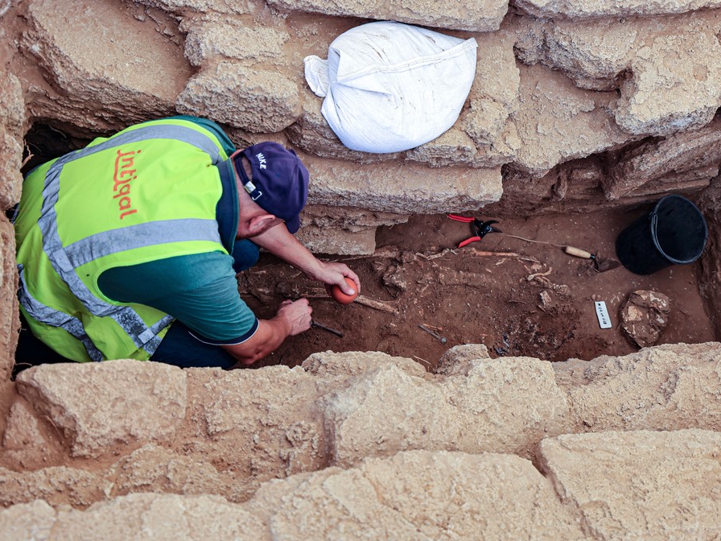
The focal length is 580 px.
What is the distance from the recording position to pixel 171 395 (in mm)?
2092

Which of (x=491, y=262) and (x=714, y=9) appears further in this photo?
(x=491, y=262)

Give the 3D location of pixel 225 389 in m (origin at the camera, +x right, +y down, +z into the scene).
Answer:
(-0.51, 0.45, 2.20)

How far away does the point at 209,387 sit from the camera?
2199 mm

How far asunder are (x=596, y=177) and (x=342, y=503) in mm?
2900

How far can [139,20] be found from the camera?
271 cm

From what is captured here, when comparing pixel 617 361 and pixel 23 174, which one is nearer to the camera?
pixel 617 361

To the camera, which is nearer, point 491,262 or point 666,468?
point 666,468

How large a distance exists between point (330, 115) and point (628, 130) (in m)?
1.63

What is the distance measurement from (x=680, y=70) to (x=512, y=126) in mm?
875

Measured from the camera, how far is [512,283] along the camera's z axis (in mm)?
4139

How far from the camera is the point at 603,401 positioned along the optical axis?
7.84ft

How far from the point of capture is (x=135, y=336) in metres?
2.61

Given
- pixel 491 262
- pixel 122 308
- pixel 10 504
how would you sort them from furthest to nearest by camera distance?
pixel 491 262 > pixel 122 308 > pixel 10 504

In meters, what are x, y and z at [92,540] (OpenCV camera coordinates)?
(-0.73, 0.73, 1.58)

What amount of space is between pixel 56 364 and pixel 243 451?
2.32 ft

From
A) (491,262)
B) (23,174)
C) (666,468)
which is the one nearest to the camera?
(666,468)

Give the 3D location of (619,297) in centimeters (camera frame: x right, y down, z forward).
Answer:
(189, 20, 424)

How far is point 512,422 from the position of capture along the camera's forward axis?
2.25 m

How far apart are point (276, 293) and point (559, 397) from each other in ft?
6.78

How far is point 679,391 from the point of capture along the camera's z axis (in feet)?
7.89

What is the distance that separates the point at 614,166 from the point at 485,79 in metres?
1.19

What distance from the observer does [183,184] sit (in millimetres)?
2305
